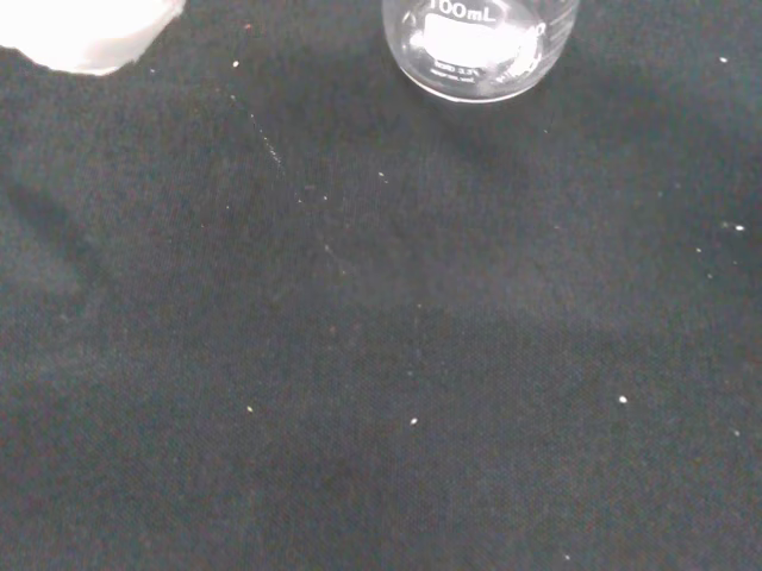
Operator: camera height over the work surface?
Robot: 157 millimetres.
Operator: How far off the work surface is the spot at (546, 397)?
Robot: 0 millimetres.
